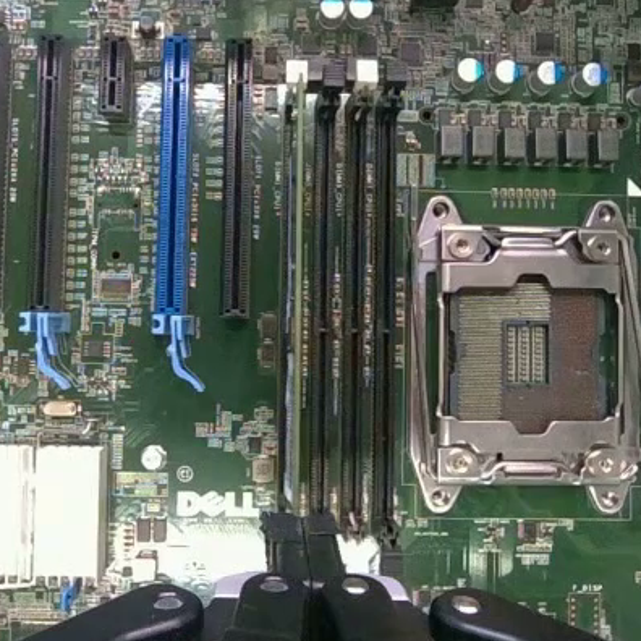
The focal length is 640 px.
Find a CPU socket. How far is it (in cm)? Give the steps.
Location: (531, 389)
Opposite edges: (533, 482), (535, 226)
Span in the image = √((535 - 533)² + (482 - 226)²) = 256 px
True span ≈ 8.3 cm
Distance = focal length × true span / span in the image = 640 × 8.3 / 256 = 20.8 cm
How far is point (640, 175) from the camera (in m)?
0.21
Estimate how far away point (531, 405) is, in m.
0.21
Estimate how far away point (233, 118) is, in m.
0.21
